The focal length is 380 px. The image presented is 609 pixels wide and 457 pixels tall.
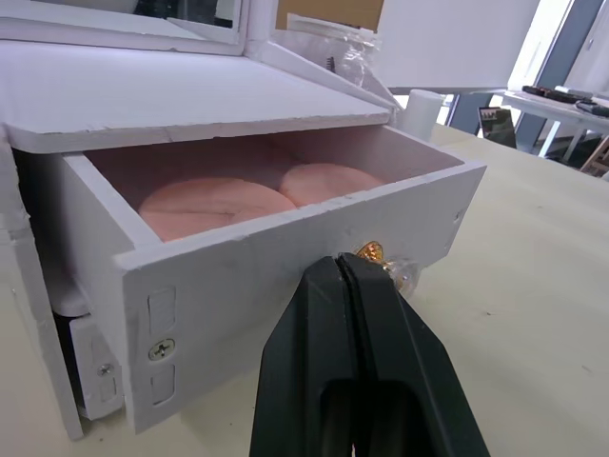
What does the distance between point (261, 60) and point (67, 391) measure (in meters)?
0.213

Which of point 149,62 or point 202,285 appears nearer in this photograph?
point 202,285

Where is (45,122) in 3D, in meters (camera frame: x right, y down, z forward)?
(-0.067, -0.027, 0.096)

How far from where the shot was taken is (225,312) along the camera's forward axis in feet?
0.282

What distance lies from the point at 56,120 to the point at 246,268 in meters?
0.066

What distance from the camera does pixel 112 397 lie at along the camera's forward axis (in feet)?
0.443

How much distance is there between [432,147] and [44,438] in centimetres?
19.2

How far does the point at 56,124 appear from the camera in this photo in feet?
0.316

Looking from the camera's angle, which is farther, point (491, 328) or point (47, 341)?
point (491, 328)

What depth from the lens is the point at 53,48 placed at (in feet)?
0.559

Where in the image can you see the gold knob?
(370,251)

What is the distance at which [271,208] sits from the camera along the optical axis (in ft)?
0.437

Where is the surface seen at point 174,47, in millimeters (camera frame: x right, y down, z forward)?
(-75, -105, 216)

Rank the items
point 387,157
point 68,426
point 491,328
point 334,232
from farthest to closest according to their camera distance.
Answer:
point 491,328
point 387,157
point 68,426
point 334,232

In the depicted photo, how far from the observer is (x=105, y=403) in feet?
0.442

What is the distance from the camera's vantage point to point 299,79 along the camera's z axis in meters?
0.216

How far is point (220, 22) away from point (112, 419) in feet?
0.732

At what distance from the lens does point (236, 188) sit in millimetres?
138
